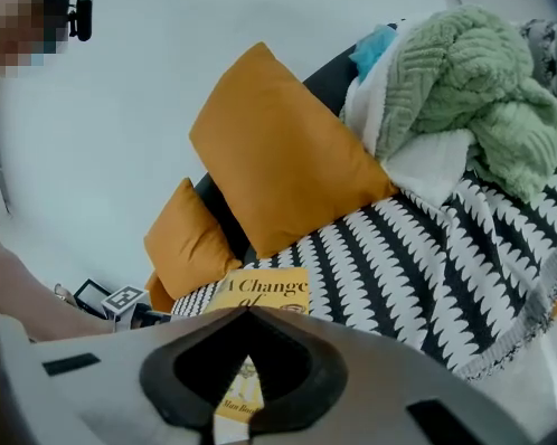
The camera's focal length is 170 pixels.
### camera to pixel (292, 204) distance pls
about 343 mm

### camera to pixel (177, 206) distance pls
about 468 mm

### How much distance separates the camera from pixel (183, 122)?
about 451 mm

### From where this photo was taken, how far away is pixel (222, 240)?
about 497 mm

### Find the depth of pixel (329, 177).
about 302 mm

